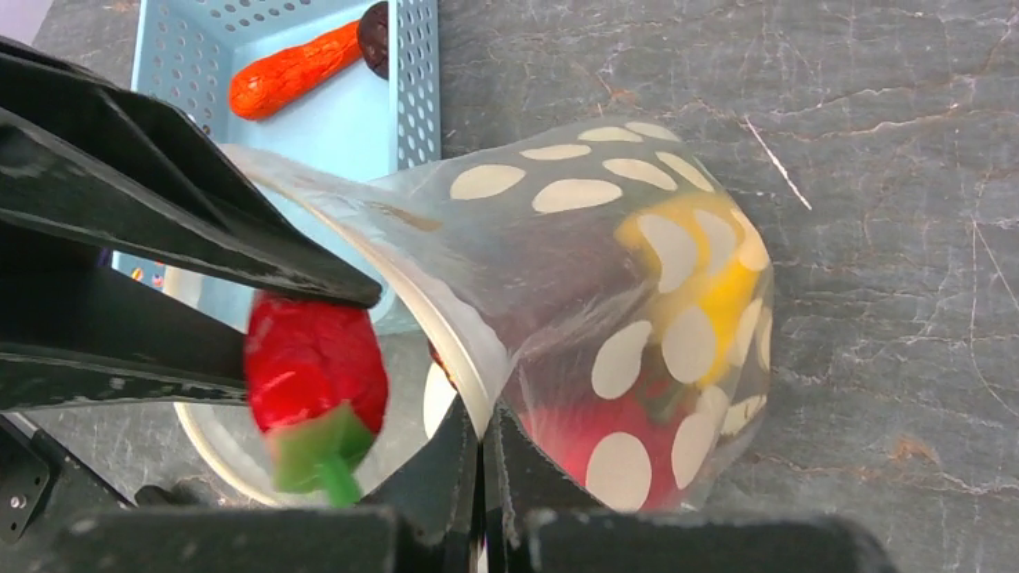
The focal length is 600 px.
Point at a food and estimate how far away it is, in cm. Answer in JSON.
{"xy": [314, 372], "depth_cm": 12.5}
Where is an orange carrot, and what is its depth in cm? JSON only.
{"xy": [269, 83], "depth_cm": 44.7}
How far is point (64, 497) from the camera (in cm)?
46.8
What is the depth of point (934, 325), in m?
0.295
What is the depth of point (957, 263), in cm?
29.6
